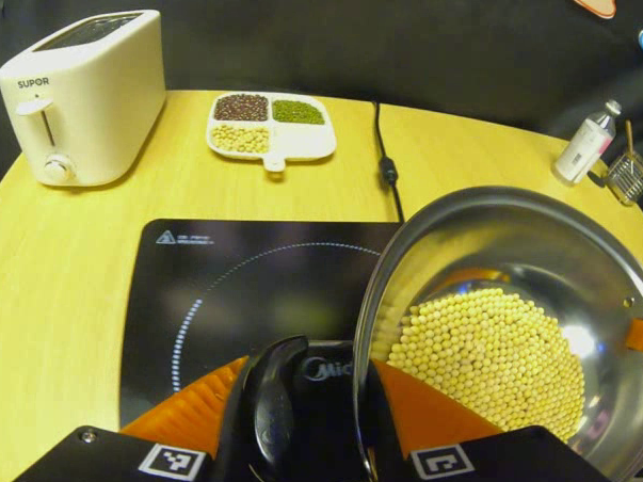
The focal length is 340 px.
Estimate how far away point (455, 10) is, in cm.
38.0
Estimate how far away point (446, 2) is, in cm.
37.2
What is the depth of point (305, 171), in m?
0.380
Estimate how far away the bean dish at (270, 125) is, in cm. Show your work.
Physical size ≈ 15.7 cm
Edge pixels: (207, 133), (334, 133)
Size in the image = 334 − 207 = 127 px
Distance = focal length × physical size ÷ size in the image = 340 × 15.7 ÷ 127 = 42.0 cm
